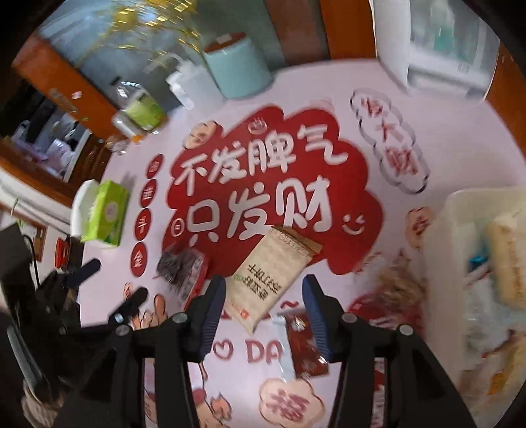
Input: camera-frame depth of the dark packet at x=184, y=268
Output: 26.5 cm
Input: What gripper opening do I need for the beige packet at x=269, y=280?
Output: 6.0 cm
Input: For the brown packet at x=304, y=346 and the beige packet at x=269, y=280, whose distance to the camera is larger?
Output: the beige packet
